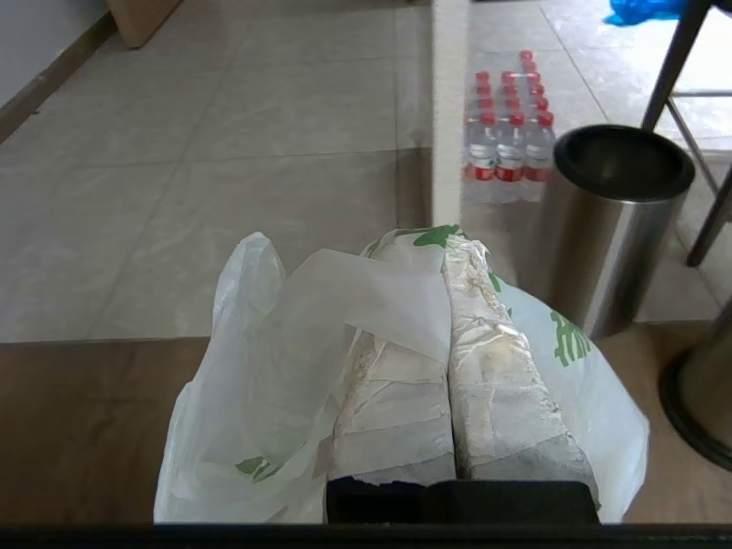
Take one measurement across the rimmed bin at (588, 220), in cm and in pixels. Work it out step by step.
True span ≈ 19.8 cm
Opposite edges: (541, 200), (661, 251)
Span in pixels = √((661 - 541)² + (251 - 200)²) = 130 px
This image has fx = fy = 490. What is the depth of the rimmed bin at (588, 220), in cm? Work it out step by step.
Depth = focal length · true span / span in pixels = 490 · 19.8 / 130 = 74.6 cm
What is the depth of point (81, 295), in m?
1.034
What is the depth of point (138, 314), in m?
0.991
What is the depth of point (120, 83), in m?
1.738
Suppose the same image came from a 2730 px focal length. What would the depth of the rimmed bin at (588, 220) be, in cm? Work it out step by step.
Depth = focal length · true span / span in pixels = 2730 · 19.8 / 130 = 415.8 cm
